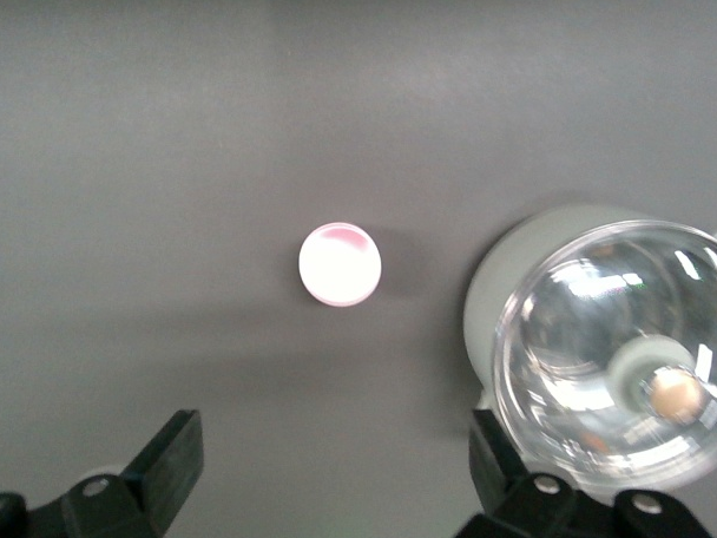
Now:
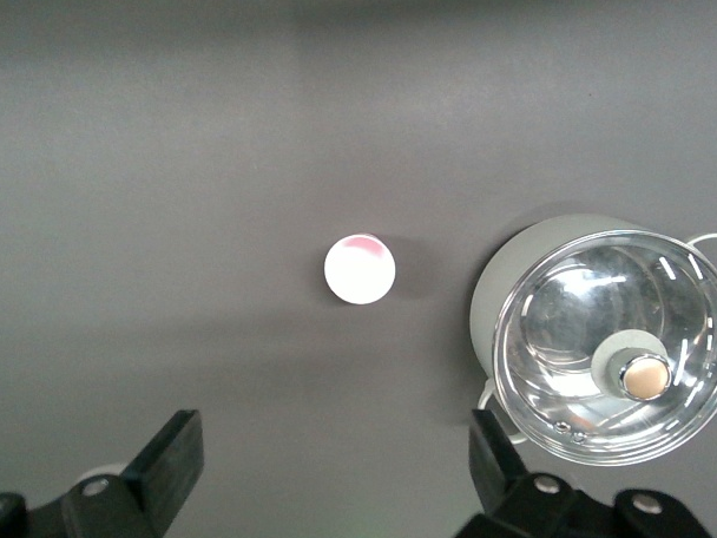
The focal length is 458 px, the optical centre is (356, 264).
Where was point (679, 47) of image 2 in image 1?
[703, 17]
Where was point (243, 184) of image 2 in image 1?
[207, 165]
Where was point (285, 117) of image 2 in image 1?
[256, 88]
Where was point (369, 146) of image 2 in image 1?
[352, 124]
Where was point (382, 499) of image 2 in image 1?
[364, 519]
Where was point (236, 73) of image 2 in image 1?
[199, 35]
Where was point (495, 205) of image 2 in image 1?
[494, 193]
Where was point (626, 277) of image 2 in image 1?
[639, 275]
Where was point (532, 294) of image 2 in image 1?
[537, 293]
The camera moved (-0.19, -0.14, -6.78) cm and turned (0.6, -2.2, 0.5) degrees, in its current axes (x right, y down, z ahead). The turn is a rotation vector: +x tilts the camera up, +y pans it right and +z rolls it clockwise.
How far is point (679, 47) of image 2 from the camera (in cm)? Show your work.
Same point in image 1: (703, 17)
Lens distortion: small
Without the rotation = (703, 17) rotated by (-0.6, 2.2, -0.5) degrees = (727, 13)
Parallax in x = 727 − 679 = 48 px
Pixels from centre = 727 − 356 = 371 px
Depth = (focal length × move right − pixels from centre × move ahead) ÷ parallax = (458 × (-0.19) − 371 × (-6.78)) ÷ 48 = (-87.02 − (-2515.38)) ÷ 48 = 2428.36 ÷ 48 = 50.6 cm
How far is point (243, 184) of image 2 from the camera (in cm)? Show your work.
Same point in image 1: (207, 165)
Lens distortion: small
Without the rotation = (207, 165) rotated by (-0.6, 2.2, -0.5) degrees = (226, 172)
Parallax in x = 226 − 243 = -17 px
Pixels from centre = 226 − 356 = -130 px
Depth = (focal length × move right − pixels from centre × move ahead) ÷ parallax = (458 × (-0.19) − (-130) × (-6.78)) ÷ (-17) = (-87.02 − 881.4) ÷ (-17) = -968.42 ÷ (-17) = 57.0 cm
